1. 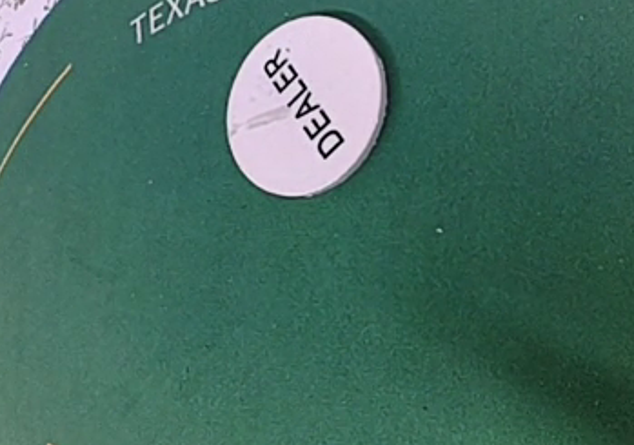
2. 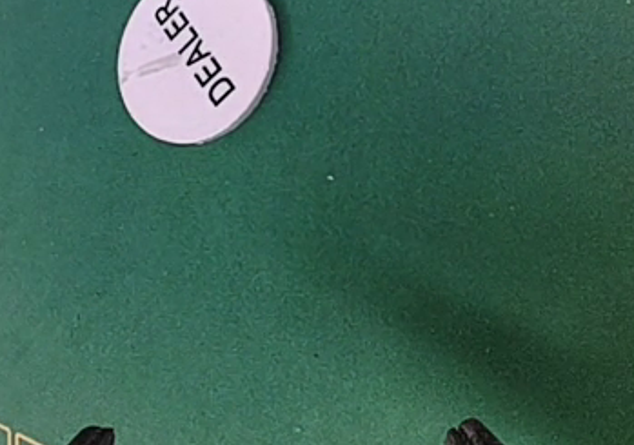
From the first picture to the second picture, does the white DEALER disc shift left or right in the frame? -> Left.
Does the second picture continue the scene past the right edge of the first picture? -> Yes.
